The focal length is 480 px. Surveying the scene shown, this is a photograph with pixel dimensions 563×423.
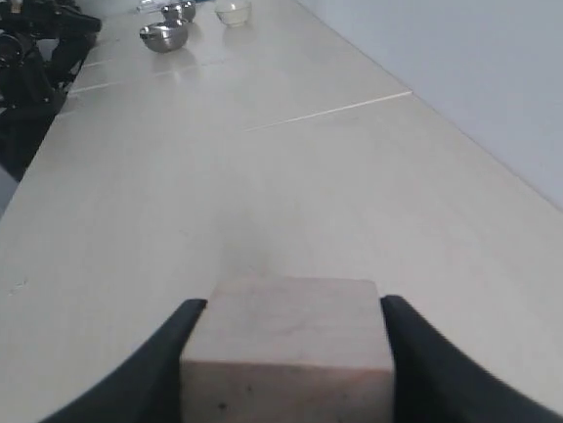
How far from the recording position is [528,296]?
1.505 feet

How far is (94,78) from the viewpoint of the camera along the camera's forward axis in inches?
50.16

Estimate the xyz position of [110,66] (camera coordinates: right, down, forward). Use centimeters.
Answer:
(-47.5, -40.5, 134.7)

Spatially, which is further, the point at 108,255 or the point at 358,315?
the point at 108,255

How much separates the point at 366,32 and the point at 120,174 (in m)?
0.594

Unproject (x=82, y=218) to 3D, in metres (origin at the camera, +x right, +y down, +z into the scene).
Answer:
(-0.286, 0.010, 0.701)

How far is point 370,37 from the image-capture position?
100.4 cm

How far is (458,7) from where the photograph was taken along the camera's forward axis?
65.7 centimetres

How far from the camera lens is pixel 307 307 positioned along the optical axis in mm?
107

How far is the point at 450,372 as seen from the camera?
8.2cm

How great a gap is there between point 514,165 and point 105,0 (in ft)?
6.195

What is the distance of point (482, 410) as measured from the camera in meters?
0.071

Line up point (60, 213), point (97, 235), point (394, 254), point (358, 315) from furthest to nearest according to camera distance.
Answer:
point (60, 213)
point (97, 235)
point (394, 254)
point (358, 315)

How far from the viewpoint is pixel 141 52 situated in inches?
55.83

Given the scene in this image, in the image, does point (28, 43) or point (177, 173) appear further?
point (28, 43)

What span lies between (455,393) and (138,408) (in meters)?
0.048

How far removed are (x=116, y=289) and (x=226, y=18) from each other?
1141 mm

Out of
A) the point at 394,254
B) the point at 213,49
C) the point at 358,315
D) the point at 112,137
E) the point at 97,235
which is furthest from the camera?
the point at 213,49

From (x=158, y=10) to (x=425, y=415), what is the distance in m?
2.058

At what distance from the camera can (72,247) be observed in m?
0.645

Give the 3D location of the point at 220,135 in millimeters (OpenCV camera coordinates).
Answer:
(-108, -134, 852)

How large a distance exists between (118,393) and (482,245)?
20.00 inches

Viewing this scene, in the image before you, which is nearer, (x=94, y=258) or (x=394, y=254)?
(x=394, y=254)
